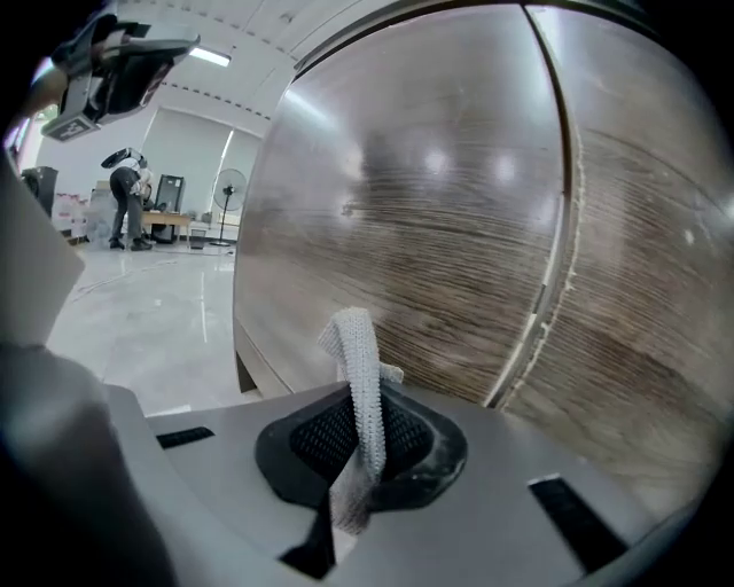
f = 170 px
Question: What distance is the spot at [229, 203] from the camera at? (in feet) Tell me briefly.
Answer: Looks like 8.1 feet.

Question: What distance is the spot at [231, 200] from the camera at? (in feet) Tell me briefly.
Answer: Looks like 8.1 feet.

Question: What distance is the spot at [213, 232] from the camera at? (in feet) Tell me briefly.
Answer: Looks like 8.8 feet.

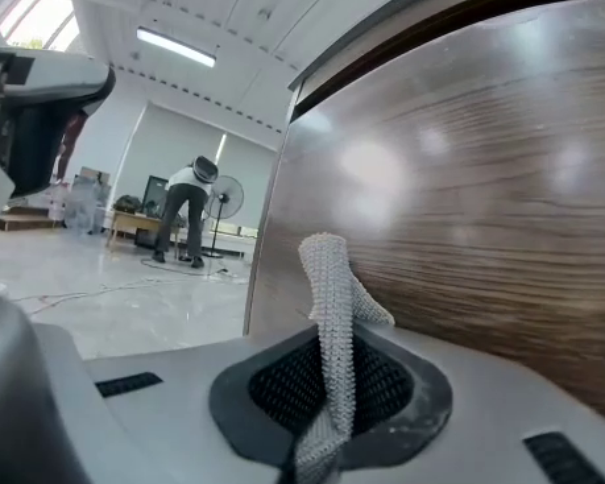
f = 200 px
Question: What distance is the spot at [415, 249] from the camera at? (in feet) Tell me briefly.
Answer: Looks like 0.3 feet.

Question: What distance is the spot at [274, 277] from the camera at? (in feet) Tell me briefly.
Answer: Looks like 0.6 feet.

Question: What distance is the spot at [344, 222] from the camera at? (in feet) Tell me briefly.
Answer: Looks like 0.4 feet.

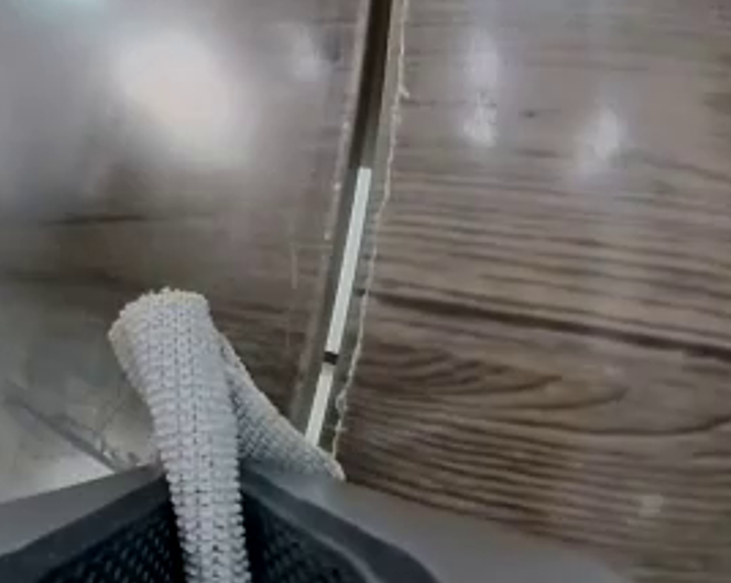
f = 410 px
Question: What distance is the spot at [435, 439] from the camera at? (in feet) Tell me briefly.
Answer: Looks like 0.3 feet.

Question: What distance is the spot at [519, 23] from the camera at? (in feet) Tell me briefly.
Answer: Looks like 0.3 feet.

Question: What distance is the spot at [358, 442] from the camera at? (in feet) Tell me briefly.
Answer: Looks like 0.3 feet.

